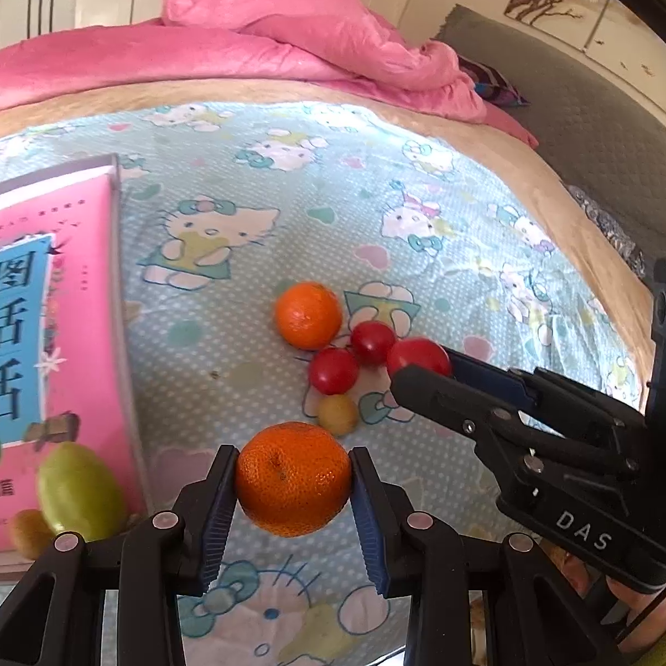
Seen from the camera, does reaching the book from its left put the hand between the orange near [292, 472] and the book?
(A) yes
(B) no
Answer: (B) no
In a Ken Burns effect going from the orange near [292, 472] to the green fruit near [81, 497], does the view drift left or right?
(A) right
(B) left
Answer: (B) left
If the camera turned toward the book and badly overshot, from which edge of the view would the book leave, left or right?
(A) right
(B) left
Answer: (A) right
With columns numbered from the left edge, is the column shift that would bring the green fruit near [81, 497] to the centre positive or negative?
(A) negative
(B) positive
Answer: (B) positive
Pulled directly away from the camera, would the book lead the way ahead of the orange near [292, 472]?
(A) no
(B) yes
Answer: (B) yes
